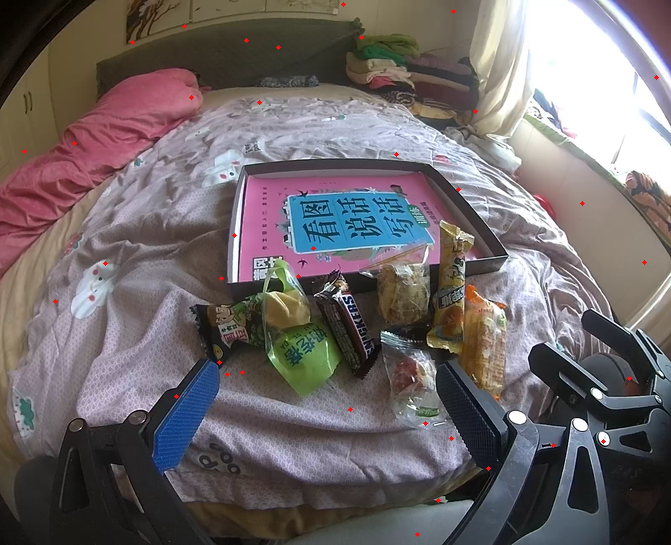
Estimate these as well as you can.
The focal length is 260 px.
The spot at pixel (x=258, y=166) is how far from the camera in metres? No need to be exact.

0.34

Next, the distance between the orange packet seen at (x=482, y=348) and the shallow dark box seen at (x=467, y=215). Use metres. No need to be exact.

0.21

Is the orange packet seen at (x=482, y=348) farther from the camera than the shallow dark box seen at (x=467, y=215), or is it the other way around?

shallow dark box

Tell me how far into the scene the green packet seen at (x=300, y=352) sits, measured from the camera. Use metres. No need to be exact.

0.18

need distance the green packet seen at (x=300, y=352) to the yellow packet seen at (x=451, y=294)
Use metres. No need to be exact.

0.13

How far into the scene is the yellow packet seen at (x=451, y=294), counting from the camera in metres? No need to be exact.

0.20

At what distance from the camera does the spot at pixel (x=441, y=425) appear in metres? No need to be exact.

0.17

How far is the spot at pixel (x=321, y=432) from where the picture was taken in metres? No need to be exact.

0.16

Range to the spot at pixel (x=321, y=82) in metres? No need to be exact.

1.49

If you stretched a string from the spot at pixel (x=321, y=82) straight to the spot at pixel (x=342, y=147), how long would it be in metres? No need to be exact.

1.59

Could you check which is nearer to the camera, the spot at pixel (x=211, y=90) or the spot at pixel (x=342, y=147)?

spot at pixel (x=342, y=147)

